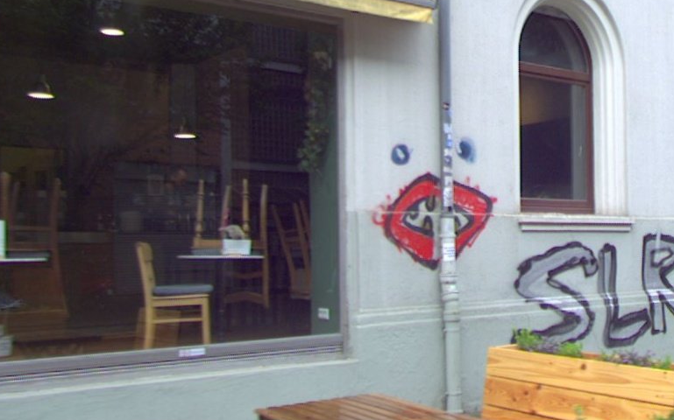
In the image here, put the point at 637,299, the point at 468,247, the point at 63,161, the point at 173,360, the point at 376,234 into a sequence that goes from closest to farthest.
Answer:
the point at 173,360, the point at 376,234, the point at 468,247, the point at 637,299, the point at 63,161

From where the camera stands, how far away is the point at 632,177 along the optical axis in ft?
27.0

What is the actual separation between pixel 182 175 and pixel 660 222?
6036 millimetres

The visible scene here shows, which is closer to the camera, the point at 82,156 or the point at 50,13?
the point at 50,13

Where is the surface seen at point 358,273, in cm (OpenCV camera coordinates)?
(17, 46, 656)

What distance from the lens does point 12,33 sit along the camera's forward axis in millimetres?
10385

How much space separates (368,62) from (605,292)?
10.2ft

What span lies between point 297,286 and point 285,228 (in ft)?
1.66

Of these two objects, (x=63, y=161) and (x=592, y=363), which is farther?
(x=63, y=161)

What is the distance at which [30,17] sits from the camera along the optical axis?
1066 centimetres

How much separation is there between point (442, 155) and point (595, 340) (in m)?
2.31

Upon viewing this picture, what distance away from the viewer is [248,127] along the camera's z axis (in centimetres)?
1051

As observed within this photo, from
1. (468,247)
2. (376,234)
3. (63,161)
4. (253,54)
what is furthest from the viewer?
(63,161)

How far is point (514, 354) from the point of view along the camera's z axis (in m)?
7.19

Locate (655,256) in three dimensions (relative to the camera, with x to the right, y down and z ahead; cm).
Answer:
(315, 45, 825)

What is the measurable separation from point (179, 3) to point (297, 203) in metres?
1.92

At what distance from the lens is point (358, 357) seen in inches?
255

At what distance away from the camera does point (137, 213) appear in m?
9.11

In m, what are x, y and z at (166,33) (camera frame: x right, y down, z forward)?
(-2.08, -2.13, 11.49)

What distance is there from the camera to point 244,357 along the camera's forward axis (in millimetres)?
6088

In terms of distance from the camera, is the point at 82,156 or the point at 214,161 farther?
the point at 82,156

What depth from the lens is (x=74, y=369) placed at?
220 inches

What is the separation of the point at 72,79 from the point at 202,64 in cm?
192
